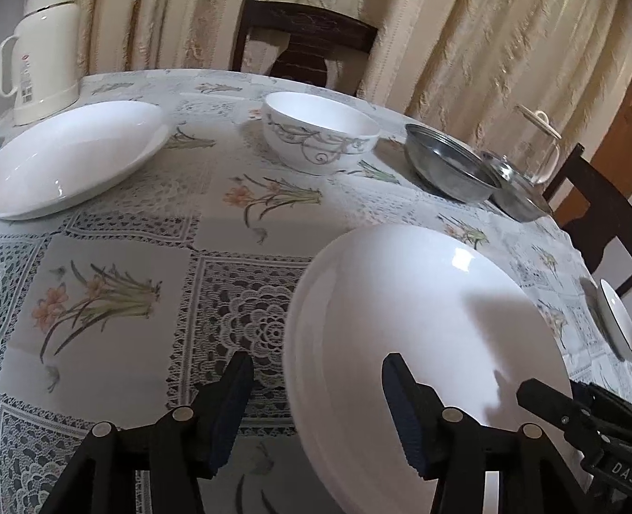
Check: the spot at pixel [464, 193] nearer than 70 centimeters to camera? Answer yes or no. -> yes
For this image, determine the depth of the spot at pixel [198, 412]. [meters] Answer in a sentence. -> The estimated depth of the spot at pixel [198, 412] from the camera is 0.070 meters.
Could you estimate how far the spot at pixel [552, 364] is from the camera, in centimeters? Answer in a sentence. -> The z-distance from the camera to the spot at pixel [552, 364] is 14.7 centimeters.
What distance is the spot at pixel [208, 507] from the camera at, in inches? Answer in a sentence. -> Along the camera's viewing axis, the spot at pixel [208, 507] is 2.9 inches out.
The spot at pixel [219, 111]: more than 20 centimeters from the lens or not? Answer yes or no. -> yes
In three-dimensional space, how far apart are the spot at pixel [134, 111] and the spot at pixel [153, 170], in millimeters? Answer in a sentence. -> The segment joining the spot at pixel [134, 111] and the spot at pixel [153, 170] has a length of 105 millimeters.
